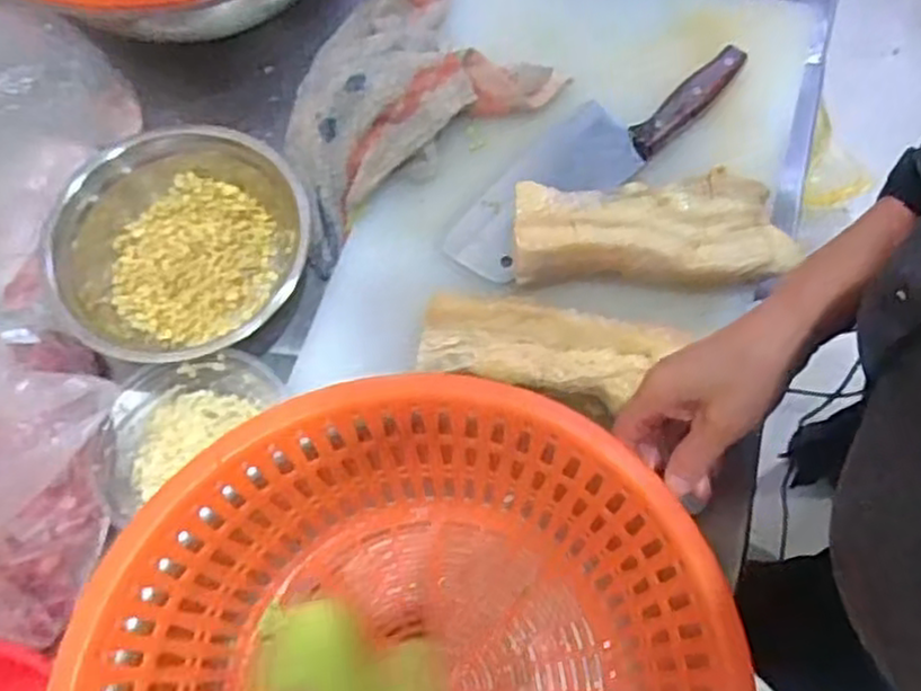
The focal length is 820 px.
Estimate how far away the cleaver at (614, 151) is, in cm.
67.2
